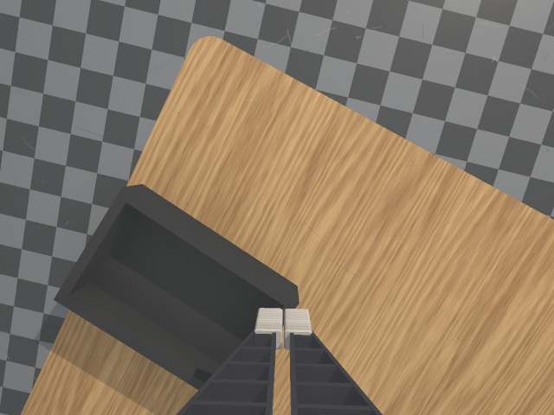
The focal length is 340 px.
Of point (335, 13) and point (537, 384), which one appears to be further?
point (537, 384)

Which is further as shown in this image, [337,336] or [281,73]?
[337,336]

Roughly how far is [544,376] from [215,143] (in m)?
0.249

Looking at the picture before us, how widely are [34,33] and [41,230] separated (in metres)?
0.113

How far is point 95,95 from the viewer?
194mm

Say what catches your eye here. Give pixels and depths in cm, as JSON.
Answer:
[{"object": "tray", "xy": [170, 285], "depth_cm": 20.6}]

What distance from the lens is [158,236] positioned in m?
0.202

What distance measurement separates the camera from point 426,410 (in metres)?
0.217

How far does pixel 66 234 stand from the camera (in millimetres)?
206

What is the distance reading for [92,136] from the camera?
0.648ft

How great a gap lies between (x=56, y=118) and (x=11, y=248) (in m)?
0.085

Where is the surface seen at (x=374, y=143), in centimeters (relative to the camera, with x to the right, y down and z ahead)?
(5.6, -3.7, 19.5)

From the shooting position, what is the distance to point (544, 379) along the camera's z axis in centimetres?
21.2

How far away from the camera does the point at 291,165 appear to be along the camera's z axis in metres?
0.197

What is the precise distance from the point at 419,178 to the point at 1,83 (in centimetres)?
24.8

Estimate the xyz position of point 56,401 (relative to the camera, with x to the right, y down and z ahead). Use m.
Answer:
(-0.144, 0.127, 0.221)

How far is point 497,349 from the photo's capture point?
0.690 feet
